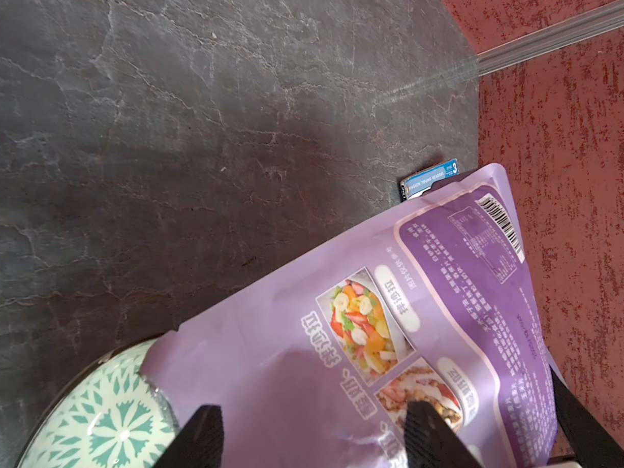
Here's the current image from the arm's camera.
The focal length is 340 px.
<question>From point (72,209), how far is point (621,375)?
1. 138.1 centimeters
2. 254.7 centimeters
3. 74.9 centimeters</question>
<answer>3. 74.9 centimeters</answer>
<question>Compute the depth of point (621,375) in camera coordinates.
1. 32.9 centimeters
2. 90.0 centimeters
3. 54.4 centimeters
4. 149.0 centimeters</question>
<answer>3. 54.4 centimeters</answer>
<question>which is deeper point (72,209) or point (324,352)
1. point (324,352)
2. point (72,209)</question>
<answer>2. point (72,209)</answer>
<question>camera to point (554,26) distance pls
1. 65.9 centimeters
2. 94.2 centimeters</question>
<answer>1. 65.9 centimeters</answer>
